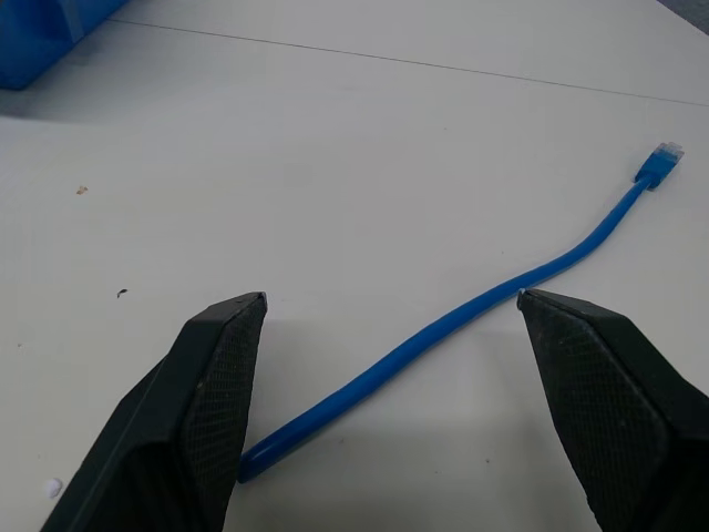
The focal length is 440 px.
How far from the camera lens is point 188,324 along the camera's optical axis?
0.075 m

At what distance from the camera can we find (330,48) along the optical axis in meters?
0.252

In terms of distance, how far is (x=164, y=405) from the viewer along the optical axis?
6.1 centimetres

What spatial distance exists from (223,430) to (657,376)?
0.067 metres

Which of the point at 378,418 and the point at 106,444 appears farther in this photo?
the point at 378,418

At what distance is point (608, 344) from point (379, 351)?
0.058 m

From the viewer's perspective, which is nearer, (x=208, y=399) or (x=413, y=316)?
(x=208, y=399)

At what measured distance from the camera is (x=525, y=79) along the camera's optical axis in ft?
0.841

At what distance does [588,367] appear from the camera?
0.241 feet

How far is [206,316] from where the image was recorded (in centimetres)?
7.8

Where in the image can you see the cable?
[476,305]

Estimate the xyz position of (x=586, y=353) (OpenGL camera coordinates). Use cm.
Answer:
(4.1, -1.5, -7.4)

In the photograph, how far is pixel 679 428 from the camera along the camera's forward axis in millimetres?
56

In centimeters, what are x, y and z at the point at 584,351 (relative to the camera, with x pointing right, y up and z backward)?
(4.1, -1.5, -7.5)

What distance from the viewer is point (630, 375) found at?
0.064 m

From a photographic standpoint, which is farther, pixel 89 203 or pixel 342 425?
pixel 89 203

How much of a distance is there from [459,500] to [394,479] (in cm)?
1.5
